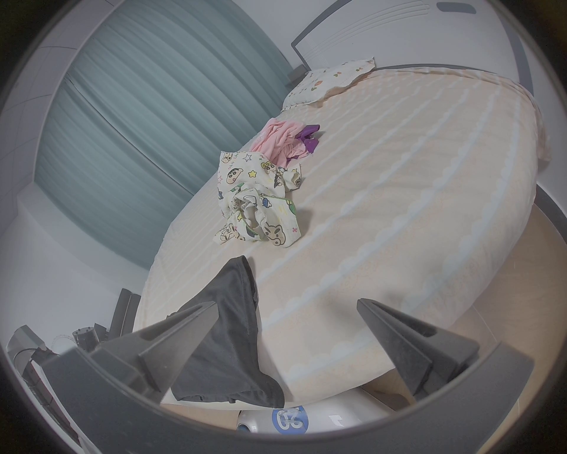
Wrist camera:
3D distance between the point at (x=227, y=202) and the point at (x=180, y=159):
1.475 m
distant one of the point at (x=227, y=202), the point at (x=383, y=196):
The point at (x=227, y=202)
camera depth of the point at (x=338, y=236):
0.207 m
the point at (x=371, y=170)/the point at (x=418, y=259) closer to camera:
The point at (x=418, y=259)
further back: the point at (x=318, y=245) or the point at (x=180, y=159):
The point at (x=180, y=159)
